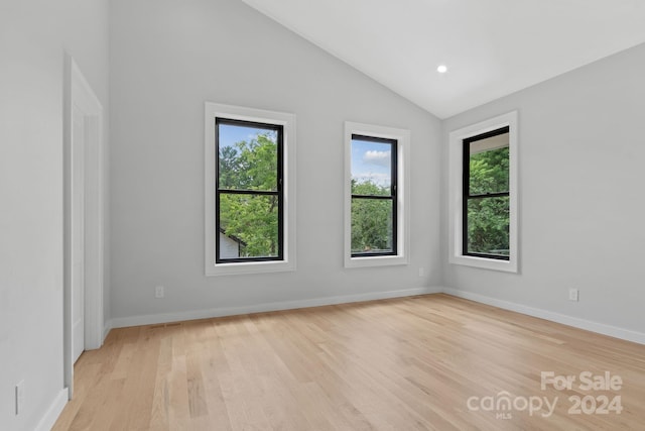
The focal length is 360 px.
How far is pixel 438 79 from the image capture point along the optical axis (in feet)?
14.4

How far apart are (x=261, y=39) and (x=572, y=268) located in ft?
13.4

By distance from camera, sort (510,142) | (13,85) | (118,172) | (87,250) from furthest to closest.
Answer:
1. (510,142)
2. (118,172)
3. (87,250)
4. (13,85)

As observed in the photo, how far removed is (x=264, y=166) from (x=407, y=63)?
2.09 metres

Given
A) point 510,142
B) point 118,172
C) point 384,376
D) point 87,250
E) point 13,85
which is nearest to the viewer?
point 13,85

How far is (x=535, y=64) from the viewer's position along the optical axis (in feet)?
11.9

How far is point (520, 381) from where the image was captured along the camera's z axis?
7.67ft

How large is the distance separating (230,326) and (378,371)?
1664 mm

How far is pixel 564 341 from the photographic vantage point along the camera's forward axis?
310cm

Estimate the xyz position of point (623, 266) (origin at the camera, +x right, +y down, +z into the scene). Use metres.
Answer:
(2.63, 0.45, 3.16)

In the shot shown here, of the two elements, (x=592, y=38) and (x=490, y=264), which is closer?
(x=592, y=38)

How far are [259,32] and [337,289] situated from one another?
124 inches

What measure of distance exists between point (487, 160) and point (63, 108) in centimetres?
445

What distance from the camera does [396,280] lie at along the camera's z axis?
4.91m

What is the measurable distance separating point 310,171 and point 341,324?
1818 millimetres

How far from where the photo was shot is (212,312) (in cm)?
386

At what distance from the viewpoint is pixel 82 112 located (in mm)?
2889

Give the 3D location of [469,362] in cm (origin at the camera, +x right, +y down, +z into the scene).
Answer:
(107, 108, 264)

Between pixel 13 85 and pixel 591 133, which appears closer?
pixel 13 85

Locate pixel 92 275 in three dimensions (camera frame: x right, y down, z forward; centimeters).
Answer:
(-186, 48, 292)

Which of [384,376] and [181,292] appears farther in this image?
[181,292]

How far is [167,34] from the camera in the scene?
3.73 metres

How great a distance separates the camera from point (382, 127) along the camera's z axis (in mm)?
4820
